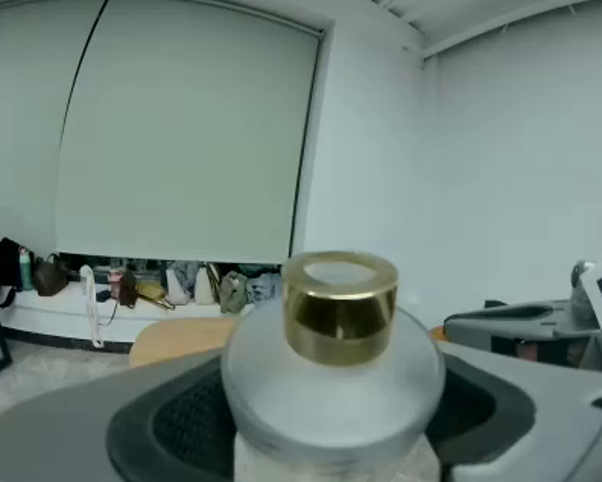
estimated 3D distance, the spot at pixel x=164, y=257 to the spot at pixel x=458, y=178 ... 2.4 meters
Distance (the spot at pixel x=306, y=111, the spot at pixel x=490, y=224) ... 1.7 meters
the spot at pixel x=534, y=152 range from camera ... 1.1 meters
the spot at pixel x=301, y=213 ↔ the spot at pixel x=291, y=57 distance ... 1.3 meters
the spot at pixel x=306, y=111 distance to camera ... 1.7 meters
nearer the camera, the spot at pixel x=458, y=178 or the spot at pixel x=490, y=224 ... The spot at pixel x=490, y=224
the spot at pixel x=164, y=257 range from camera ... 1.5 meters
lens-to-spot at pixel x=301, y=213 distance ... 1.7 meters
